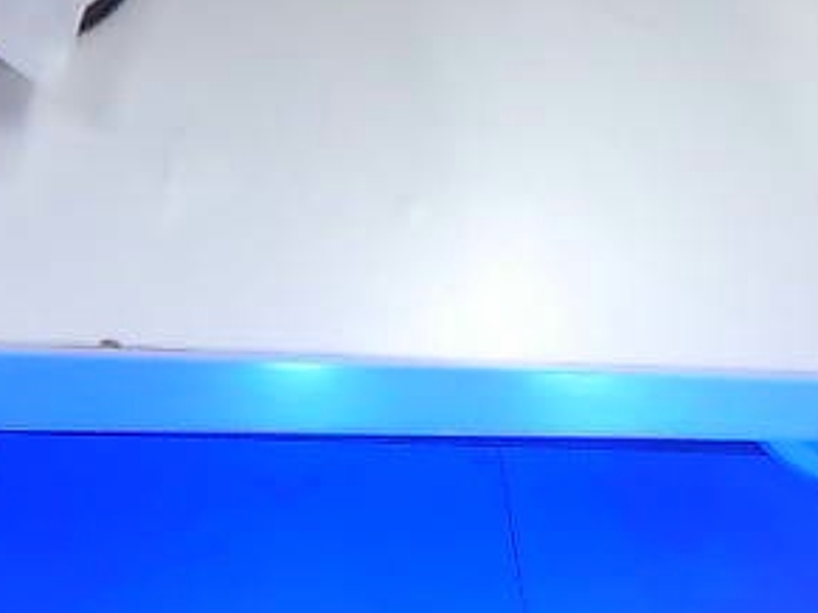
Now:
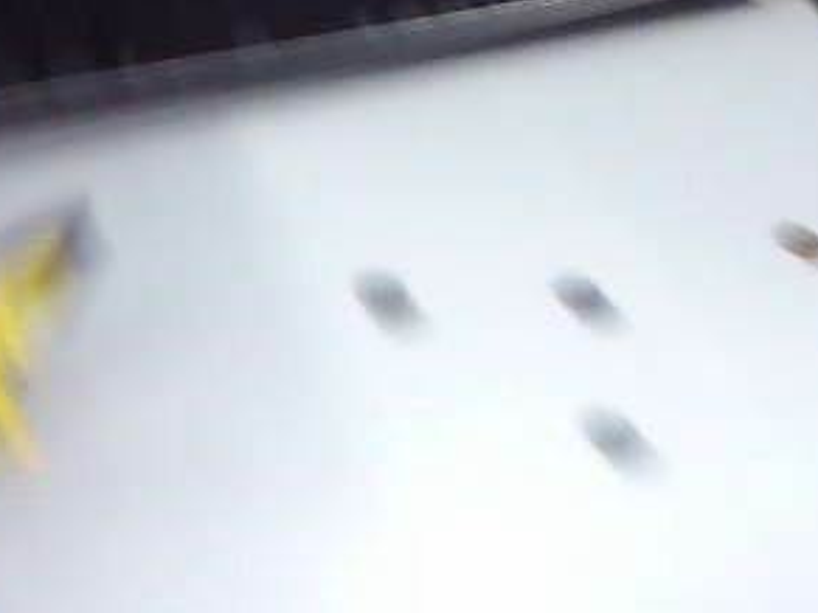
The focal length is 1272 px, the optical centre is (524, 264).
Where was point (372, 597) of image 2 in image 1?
[752, 105]
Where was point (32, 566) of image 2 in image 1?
out of view
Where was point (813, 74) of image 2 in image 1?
out of view
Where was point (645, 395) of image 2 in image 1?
out of view
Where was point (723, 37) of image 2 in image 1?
out of view
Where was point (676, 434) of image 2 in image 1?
out of view
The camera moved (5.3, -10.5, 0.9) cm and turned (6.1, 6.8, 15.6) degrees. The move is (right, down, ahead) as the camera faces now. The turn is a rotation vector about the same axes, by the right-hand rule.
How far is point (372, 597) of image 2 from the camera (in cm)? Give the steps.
In image 1: (752, 105)
Lens distortion: small
With the camera's turn undone = (752, 105) rotated by (-6.1, -6.8, -15.6) degrees = (567, 207)
Disparity in y = 207 - 597 = -390 px
Pixels from centre = 207 - 264 = -57 px
Depth = (focal length · move down - pixels from centre · move ahead) / disparity = (1272 · (-10.5) - (-57) · 0.9) / (-390) = (-13356 - (-51.3)) / (-390) = -13304.7 / (-390) = 34.1 cm
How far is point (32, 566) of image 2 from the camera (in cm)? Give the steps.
In image 1: out of view, so can't triangulate
Estimated depth ≈ 33.0 cm
